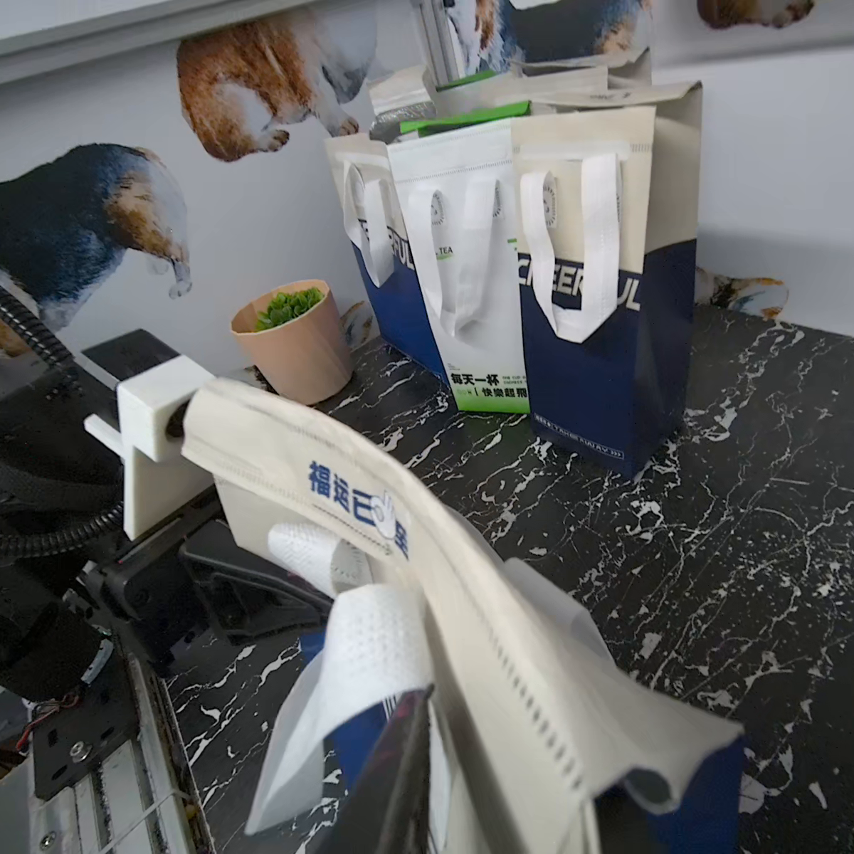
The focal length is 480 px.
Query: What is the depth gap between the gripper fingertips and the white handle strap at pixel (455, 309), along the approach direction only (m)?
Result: 0.410
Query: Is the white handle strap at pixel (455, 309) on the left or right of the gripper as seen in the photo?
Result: left
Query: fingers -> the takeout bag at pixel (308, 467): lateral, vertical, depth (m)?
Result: left: 0.061; up: 0.009; forward: 0.072
